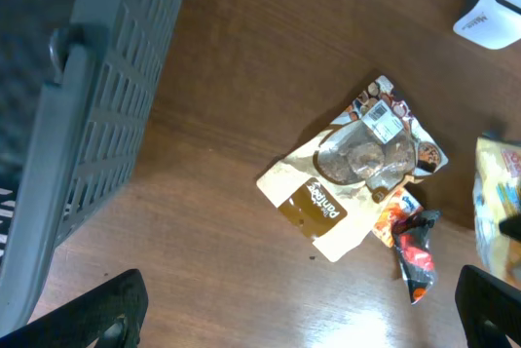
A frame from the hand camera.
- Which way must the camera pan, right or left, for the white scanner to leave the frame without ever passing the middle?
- left
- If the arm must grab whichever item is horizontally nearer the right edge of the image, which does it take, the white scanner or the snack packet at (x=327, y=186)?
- the white scanner
